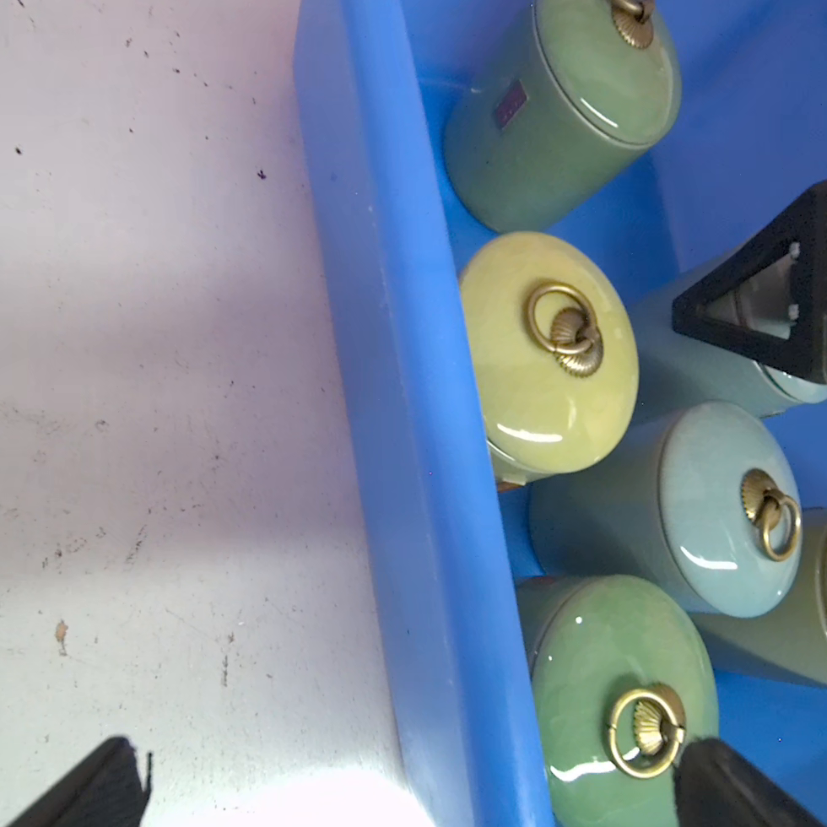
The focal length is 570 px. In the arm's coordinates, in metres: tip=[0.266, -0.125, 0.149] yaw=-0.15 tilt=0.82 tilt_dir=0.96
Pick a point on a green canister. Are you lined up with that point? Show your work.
Green canister: pixel (602, 699)
Where the gripper would land if lowered vertically: (252, 677)
Error right in the image ≈ 0.091 m
Error up in the image ≈ -0.002 m
Image right, in the arm's axes = (cos(yaw), sin(yaw)) = (cos(-0.15), sin(-0.15)) = (0.989, -0.149)
Image up, in the arm's axes = (-sin(yaw), cos(yaw)) = (0.149, 0.989)
Move = error right × image right + error up × image up = 0.091 × (0.989, -0.149) + (-0.002) × (0.149, 0.989) = (0.090, -0.016) m
Goal = tip + move = (0.266, -0.125) + (0.090, -0.016) = (0.356, -0.141) m
Distance to move = √(0.090² + (-0.016)²) = 0.091 m
Lined up (within 0.02 m)? 0.091 ≥ 0.02, so no
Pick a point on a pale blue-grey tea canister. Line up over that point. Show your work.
Pale blue-grey tea canister: pixel (700, 375)
Where the gripper would land if lowered vertically: (252, 677)
Error right in the image ≈ 0.190 m
Error up in the image ≈ 0.124 m
Image right, in the arm's axes = (cos(yaw), sin(yaw)) = (cos(-0.15), sin(-0.15)) = (0.989, -0.149)
Image up, in the arm's axes = (-sin(yaw), cos(yaw)) = (0.149, 0.989)
Move = error right × image right + error up × image up = 0.190 × (0.989, -0.149) + 0.124 × (0.149, 0.989) = (0.206, 0.094) m
Goal = tip + move = (0.266, -0.125) + (0.206, 0.094) = (0.472, -0.031) m
Distance to move = √(0.206² + 0.094²) = 0.226 m
Lined up before the move (within 0.02 m)? 0.226 ≥ 0.02, so no
